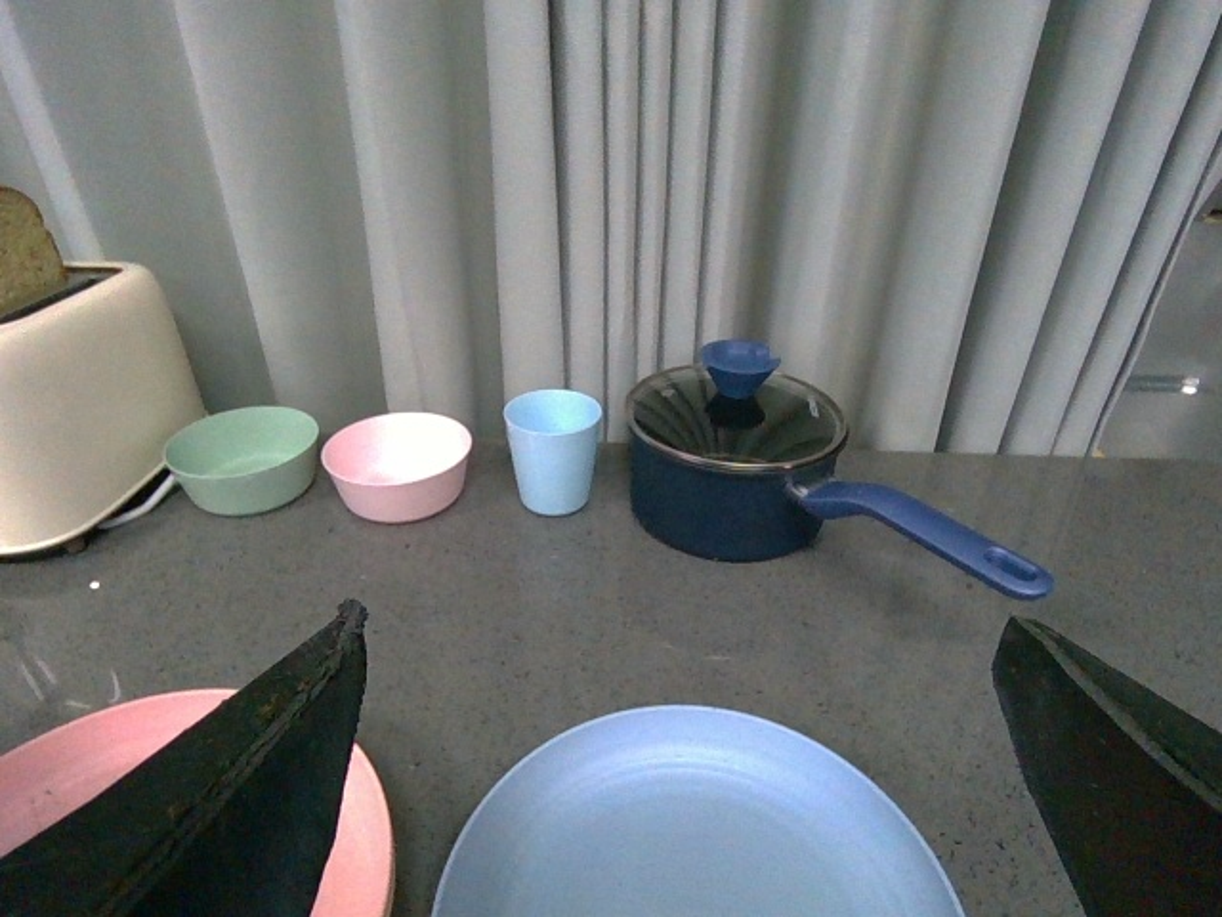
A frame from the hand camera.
Before I go further, how long is the light blue cup near (x=554, y=438)? It comes to about 10.4 cm.
Would a ruler show the green bowl near (x=273, y=444) as wider than 15 cm? Write 1 for yes and 0 for no. 0
I'd like to know the width of the light blue cup near (x=554, y=438). Just about 6.4 cm.
Say how far the light blue cup near (x=554, y=438) is from the cream toaster near (x=100, y=386). 34.3 cm
